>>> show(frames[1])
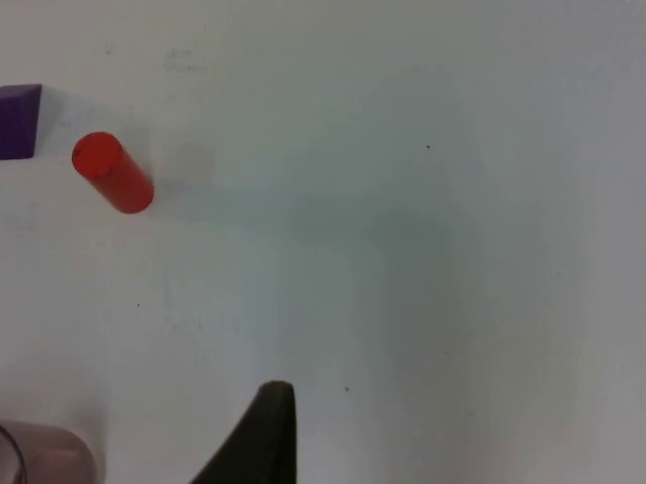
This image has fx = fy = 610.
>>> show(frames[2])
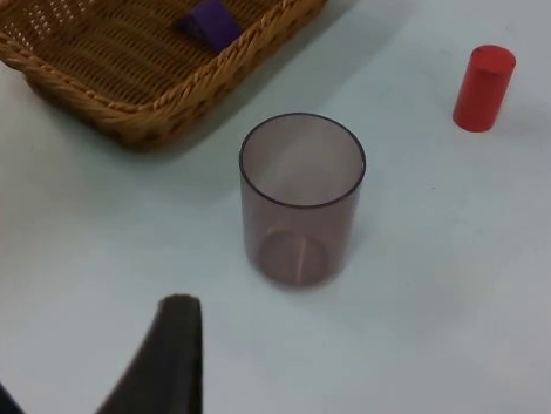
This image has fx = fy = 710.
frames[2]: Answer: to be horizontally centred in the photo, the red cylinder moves left.
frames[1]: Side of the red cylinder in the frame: left.
